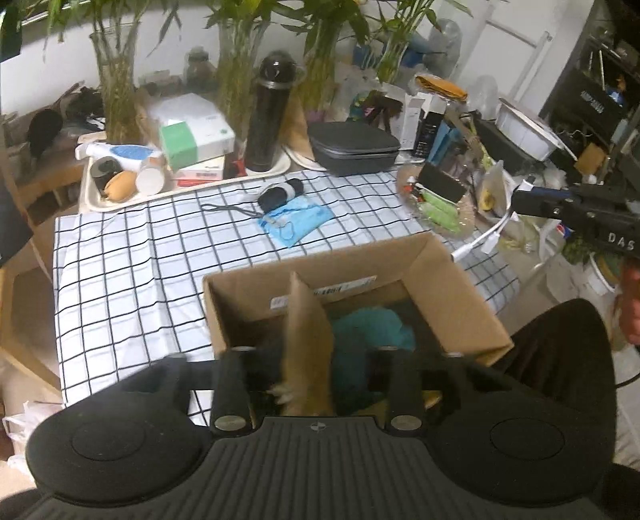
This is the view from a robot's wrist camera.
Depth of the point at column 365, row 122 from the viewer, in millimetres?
764 mm

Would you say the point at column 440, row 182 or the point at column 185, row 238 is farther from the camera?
The point at column 440, row 182

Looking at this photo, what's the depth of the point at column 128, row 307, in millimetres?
349 mm

